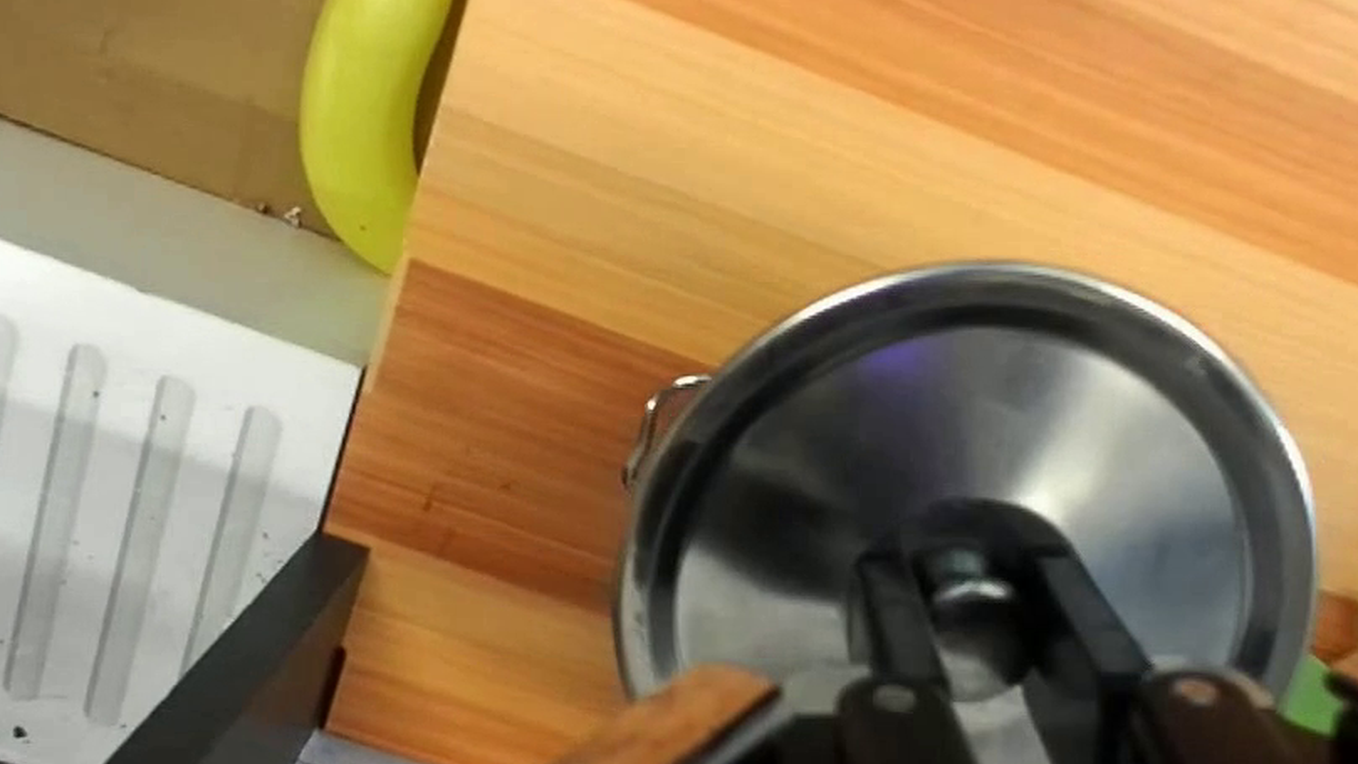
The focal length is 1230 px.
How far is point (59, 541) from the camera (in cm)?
26.5
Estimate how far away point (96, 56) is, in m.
0.328
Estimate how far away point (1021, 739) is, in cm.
16.4
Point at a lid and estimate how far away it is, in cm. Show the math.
Pixel: (1006, 382)
Edges: (638, 479), (1304, 478)
Span in pixels = sqrt((1304 - 638)^2 + (479 - 478)^2) = 666 px
True span ≈ 9.1 cm
Distance = focal length * true span / span in pixels = 1230 * 9.1 / 666 = 16.8 cm
